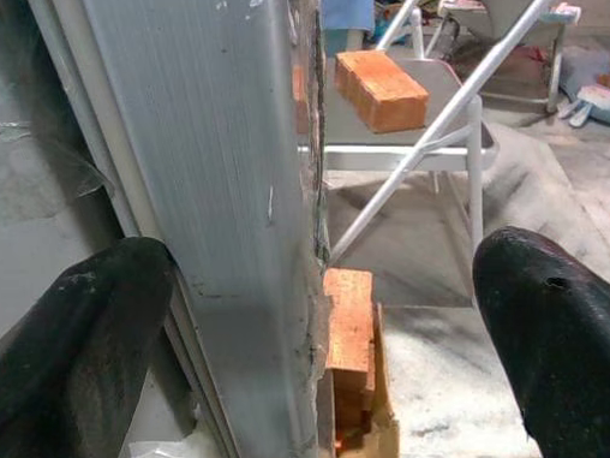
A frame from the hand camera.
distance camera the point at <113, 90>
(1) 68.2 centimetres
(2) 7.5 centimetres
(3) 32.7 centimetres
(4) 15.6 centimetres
2
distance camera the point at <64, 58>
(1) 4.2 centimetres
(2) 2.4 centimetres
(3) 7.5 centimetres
3
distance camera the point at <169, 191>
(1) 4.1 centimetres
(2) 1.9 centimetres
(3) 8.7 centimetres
3
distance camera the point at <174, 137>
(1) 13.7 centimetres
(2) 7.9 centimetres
2
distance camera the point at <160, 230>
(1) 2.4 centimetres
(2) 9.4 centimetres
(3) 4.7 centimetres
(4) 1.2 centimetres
2
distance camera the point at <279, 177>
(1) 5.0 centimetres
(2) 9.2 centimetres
2
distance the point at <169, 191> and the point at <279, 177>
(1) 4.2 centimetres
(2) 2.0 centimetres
2
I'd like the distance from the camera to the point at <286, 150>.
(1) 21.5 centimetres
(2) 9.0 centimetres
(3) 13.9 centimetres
2
